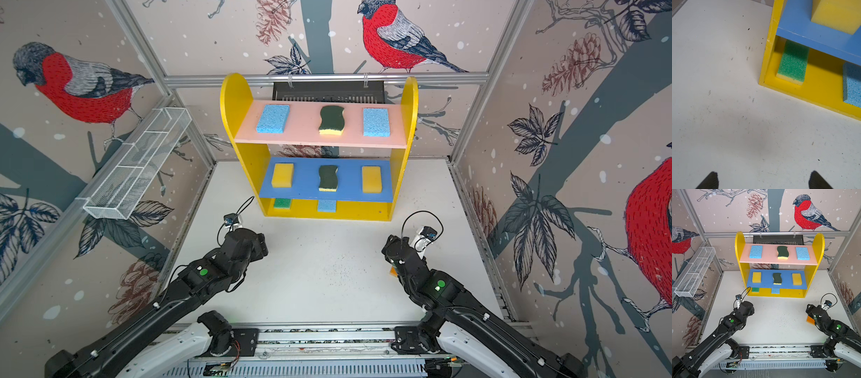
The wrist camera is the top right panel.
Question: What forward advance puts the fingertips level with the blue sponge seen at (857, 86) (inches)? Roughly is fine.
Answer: Roughly 9 inches.

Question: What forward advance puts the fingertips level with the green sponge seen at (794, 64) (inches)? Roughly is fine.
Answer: Roughly 10 inches.

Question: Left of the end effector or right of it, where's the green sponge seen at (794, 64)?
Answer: Going by the photo, right.

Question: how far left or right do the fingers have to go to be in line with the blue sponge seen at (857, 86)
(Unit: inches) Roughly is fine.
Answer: 10 inches right, approximately.

